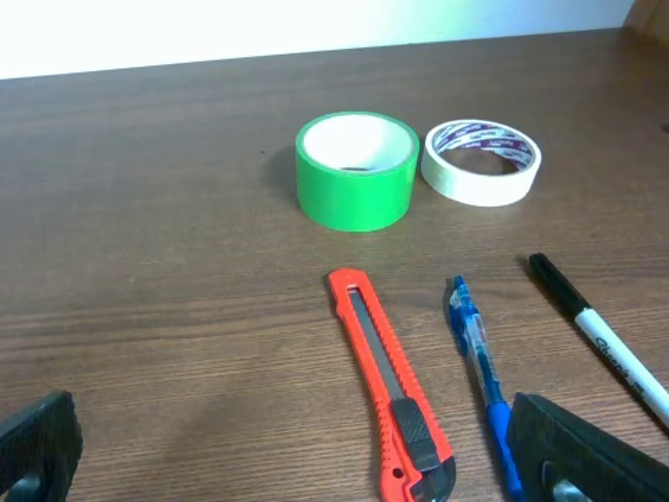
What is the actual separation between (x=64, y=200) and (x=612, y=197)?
17.31 inches

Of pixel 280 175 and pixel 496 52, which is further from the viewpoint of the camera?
pixel 496 52

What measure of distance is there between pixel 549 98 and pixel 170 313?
44.4 centimetres

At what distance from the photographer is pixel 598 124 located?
456mm

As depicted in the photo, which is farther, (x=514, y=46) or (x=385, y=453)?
(x=514, y=46)

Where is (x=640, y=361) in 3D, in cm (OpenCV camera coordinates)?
(17.0, 6.2, 26.6)

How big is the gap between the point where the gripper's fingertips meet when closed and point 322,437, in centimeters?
14.4

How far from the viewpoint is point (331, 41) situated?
57.6 centimetres

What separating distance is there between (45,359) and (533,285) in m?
0.303

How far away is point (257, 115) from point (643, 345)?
1.216ft

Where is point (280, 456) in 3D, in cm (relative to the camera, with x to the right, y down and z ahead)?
(-2.6, 10.0, 21.8)

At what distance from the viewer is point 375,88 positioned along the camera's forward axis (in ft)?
1.654

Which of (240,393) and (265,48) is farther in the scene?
(265,48)

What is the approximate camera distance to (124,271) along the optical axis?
11.77 inches

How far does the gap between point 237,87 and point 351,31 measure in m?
0.175

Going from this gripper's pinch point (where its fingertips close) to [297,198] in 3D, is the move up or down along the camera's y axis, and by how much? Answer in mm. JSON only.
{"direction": "up", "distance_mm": 76}

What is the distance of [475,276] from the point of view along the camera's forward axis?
0.308 metres

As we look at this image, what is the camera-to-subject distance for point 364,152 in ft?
1.249

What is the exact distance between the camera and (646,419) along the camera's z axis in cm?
24.2

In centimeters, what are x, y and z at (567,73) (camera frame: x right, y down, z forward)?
(26.7, -20.5, 54.0)

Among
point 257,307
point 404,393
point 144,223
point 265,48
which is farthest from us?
point 265,48

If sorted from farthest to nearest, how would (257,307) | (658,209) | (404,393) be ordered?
(658,209)
(257,307)
(404,393)

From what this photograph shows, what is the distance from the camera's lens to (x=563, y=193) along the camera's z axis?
0.376m

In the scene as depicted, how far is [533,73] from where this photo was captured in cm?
53.9

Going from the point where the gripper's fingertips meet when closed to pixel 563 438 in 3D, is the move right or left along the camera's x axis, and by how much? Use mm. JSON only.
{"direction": "right", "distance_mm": 47}

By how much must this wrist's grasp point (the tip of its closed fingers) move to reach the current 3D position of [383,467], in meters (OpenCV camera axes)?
(0.031, 0.066, 0.117)

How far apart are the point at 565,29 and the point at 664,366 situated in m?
0.535
